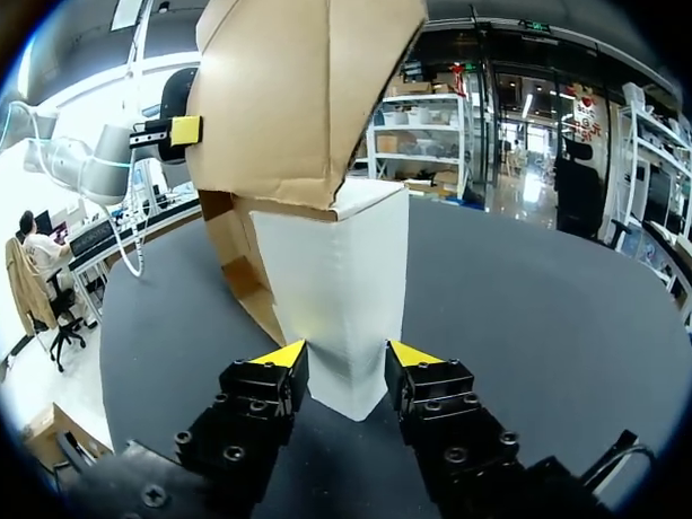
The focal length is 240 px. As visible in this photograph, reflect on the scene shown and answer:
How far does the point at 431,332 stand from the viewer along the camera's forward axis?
19.1 centimetres

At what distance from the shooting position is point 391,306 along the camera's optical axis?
0.101 m

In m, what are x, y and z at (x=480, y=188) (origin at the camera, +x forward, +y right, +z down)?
(2.210, 1.457, -0.769)

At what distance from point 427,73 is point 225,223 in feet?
8.990

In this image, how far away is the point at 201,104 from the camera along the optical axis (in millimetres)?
132

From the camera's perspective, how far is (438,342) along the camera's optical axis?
0.180 m

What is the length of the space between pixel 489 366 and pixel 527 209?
3.810 meters

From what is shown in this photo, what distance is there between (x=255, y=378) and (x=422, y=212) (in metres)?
0.471

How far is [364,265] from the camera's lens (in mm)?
79

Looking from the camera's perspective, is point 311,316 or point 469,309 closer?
point 311,316

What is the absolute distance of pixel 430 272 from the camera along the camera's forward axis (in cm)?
27.6

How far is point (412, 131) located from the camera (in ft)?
8.004

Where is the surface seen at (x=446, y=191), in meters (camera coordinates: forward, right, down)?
(2.406, 1.116, -0.761)

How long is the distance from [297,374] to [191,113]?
0.233 meters

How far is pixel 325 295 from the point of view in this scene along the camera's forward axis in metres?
0.084

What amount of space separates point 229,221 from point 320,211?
0.213 meters

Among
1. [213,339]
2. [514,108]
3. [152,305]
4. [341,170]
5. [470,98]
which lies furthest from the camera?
[514,108]

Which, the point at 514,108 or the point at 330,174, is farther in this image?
the point at 514,108

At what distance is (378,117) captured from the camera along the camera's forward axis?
100.33 inches

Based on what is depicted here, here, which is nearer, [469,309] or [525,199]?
[469,309]

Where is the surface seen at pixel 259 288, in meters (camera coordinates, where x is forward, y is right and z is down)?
(0.269, -0.104, 0.034)

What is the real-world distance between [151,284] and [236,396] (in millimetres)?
363

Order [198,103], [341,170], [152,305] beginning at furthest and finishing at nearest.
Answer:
[152,305]
[198,103]
[341,170]
